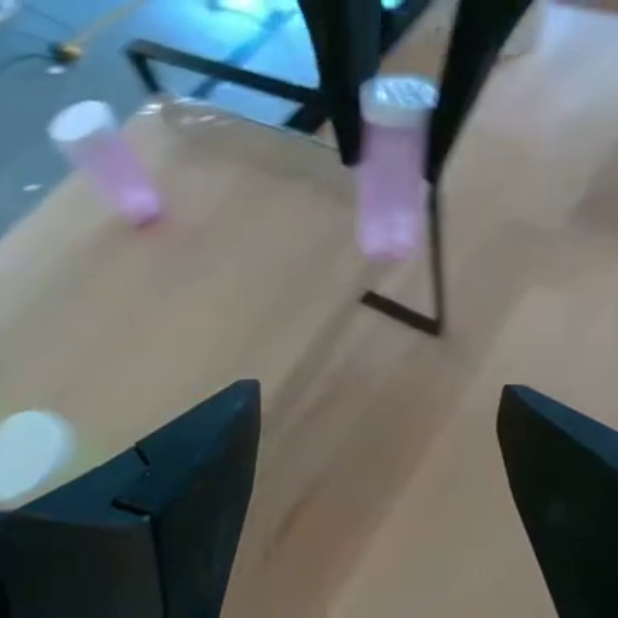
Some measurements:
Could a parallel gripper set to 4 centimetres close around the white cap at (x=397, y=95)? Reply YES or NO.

YES.

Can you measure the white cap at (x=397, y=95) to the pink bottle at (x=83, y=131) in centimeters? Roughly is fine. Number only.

15

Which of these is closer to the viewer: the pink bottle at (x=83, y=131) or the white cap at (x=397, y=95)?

white cap

